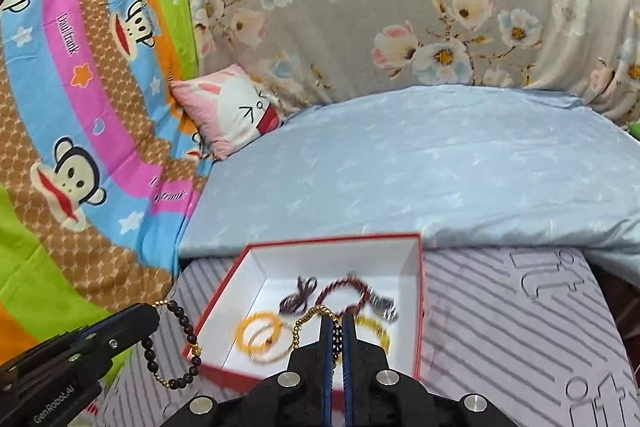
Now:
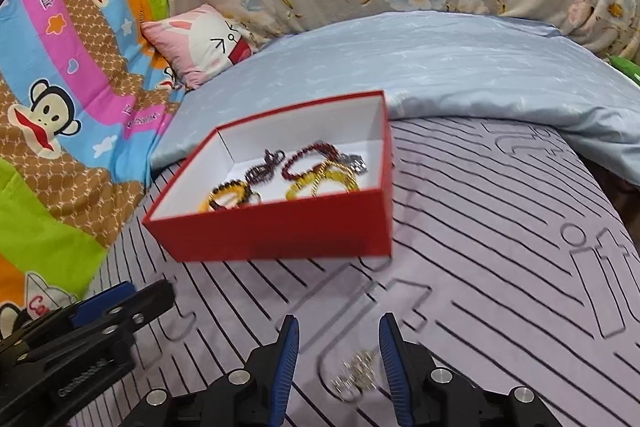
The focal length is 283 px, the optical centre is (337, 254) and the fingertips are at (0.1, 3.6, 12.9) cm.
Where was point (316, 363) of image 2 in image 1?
out of view
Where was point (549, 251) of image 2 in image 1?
[551, 409]
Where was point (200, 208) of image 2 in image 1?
[235, 337]
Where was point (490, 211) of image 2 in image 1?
[506, 372]
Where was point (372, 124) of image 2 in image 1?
[406, 261]
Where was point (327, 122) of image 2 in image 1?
[362, 255]
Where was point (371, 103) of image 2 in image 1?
[407, 243]
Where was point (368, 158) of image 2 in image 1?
[399, 301]
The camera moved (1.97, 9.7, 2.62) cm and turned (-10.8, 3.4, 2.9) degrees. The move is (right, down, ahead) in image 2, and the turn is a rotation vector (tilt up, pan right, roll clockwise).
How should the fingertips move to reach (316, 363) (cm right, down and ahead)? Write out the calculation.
Match in image 1: out of view, so can't triangulate
Estimated depth ≈ 17.8 cm
Right of the camera ≈ -1.4 cm
Down from the camera ≈ 7.2 cm
From the fingertips = (right, down, depth) - fingertips = (-1.4, 7.2, 17.8) - (0.1, 3.6, 12.9) = (-1.5, 3.6, 4.9) cm
Would closing now pinch that exact spot? no
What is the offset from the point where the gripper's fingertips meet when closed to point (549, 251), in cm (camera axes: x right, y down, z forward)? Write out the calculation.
Match in image 1: (551, 409)
Lens distortion: too large to triangulate
Estimated depth ≈ 17.7 cm
Right of the camera ≈ 16.8 cm
Down from the camera ≈ -0.2 cm
From the fingertips = (right, down, depth) - fingertips = (16.8, -0.2, 17.7) - (0.1, 3.6, 12.9) = (16.7, -3.8, 4.8) cm
Would closing now pinch that exact spot? no
